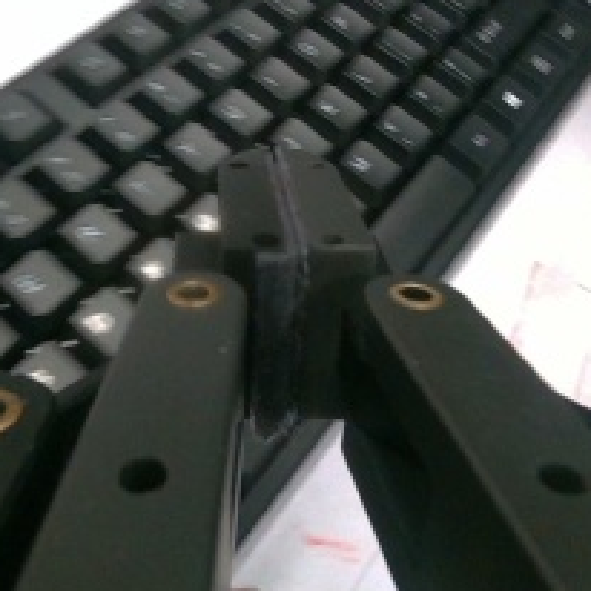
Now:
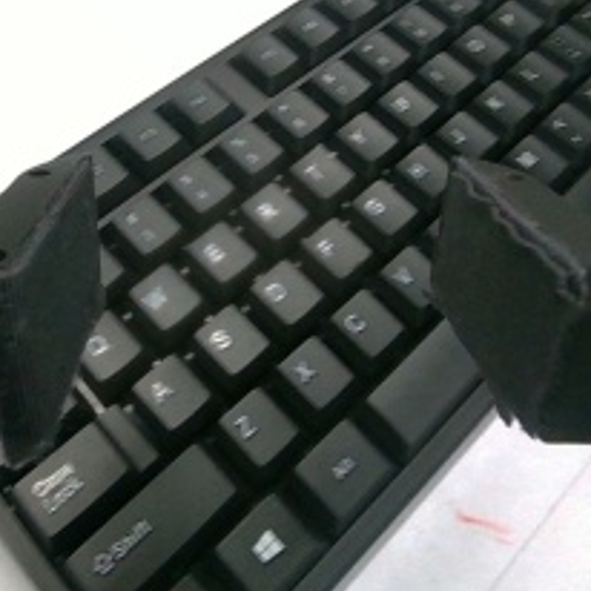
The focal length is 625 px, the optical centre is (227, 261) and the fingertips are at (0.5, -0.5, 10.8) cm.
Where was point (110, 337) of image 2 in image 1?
out of view
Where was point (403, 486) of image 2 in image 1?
[245, 516]
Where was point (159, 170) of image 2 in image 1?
out of view
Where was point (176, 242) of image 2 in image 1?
out of view
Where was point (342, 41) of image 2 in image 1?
[173, 47]
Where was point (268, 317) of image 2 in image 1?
[91, 350]
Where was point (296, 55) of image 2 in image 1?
[124, 64]
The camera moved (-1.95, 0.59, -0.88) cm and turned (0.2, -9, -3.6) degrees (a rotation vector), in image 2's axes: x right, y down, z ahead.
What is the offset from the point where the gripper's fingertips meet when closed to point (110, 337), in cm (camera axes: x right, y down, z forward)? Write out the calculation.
Same point in image 1: out of view, so can't triangulate
Depth by eye ≈ 14.9 cm
Right of the camera = (x - centre x) · depth / focal length = (110 - 227) · 14.9 / 625 = -2.8 cm
Down from the camera = (y - centre y) · depth / focal length = (337 - 261) · 14.9 / 625 = 1.8 cm
Offset = (right, down, depth) - fingertips = (-2.8, 1.8, 14.9) - (0.5, -0.5, 10.8) = (-3.3, 2.3, 4.1) cm
Is that point where the fingertips would close? no
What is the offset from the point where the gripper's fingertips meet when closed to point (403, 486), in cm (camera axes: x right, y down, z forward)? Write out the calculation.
Same point in image 1: (245, 516)
Lens distortion: small
Without the rotation = (245, 516) rotated by (-0.2, 9, 3.6) degrees = (328, 526)
Parallax in x = 328 - 403 = -75 px
Pixels from centre = 328 - 227 = 101 px
Depth = (focal length · move right - pixels from centre · move ahead) / parallax = (625 · (-1.95) - 101 · (-0.88)) / (-75) = (-1218.75 - (-88.88)) / (-75) = -1129.87 / (-75) = 15.1 cm
Right of the camera = (x - centre x) · depth / focal length = (403 - 227) · 15.1 / 625 = 4.3 cm
Down from the camera = (y - centre y) · depth / focal length = (486 - 261) · 15.1 / 625 = 5.4 cm
Offset = (right, down, depth) - fingertips = (4.3, 5.4, 15.1) - (0.5, -0.5, 10.8) = (3.8, 5.9, 4.3) cm
Is that point where the fingertips would close? no
